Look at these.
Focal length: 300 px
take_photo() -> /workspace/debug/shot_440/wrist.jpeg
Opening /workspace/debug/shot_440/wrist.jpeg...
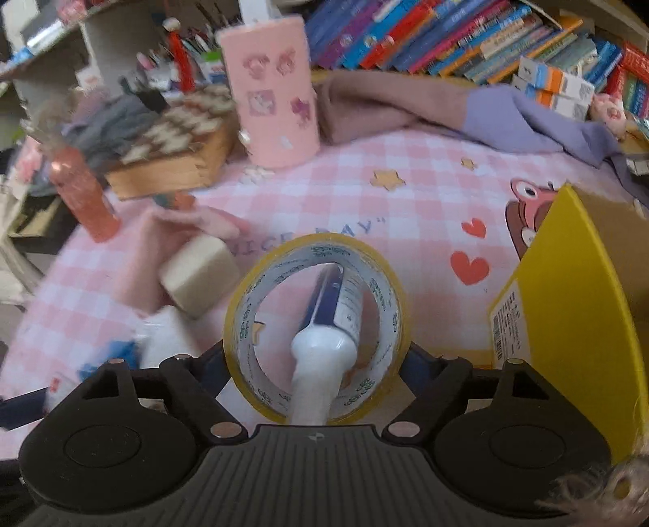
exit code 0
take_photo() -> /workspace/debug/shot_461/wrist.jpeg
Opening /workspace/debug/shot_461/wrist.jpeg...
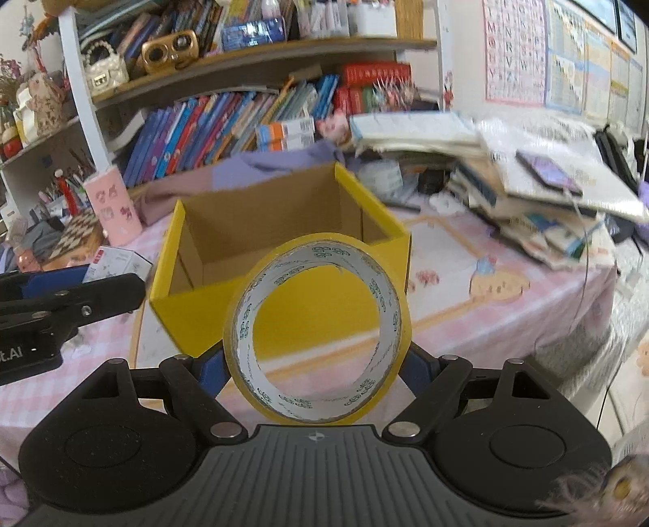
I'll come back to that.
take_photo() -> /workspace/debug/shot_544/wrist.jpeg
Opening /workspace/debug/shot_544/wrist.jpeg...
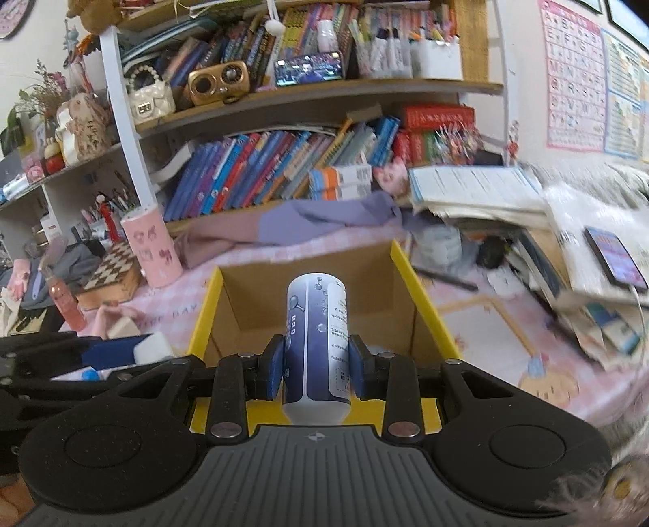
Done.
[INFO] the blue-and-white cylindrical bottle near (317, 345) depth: 12.6 centimeters
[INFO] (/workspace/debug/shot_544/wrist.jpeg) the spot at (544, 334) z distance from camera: 33.8 centimeters
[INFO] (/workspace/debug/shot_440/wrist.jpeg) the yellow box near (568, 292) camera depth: 9.5 centimeters
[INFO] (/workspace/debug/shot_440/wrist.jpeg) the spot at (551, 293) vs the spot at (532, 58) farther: the spot at (532, 58)
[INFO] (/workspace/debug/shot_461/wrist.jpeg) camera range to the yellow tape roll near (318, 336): 31.0 centimeters
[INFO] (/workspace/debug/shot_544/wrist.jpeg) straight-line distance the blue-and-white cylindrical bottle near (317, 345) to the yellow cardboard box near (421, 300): 19.2 centimeters
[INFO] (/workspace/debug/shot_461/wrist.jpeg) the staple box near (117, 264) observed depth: 13.8 centimeters
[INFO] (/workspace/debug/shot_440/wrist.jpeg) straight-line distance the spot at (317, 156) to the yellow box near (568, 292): 28.8 centimeters
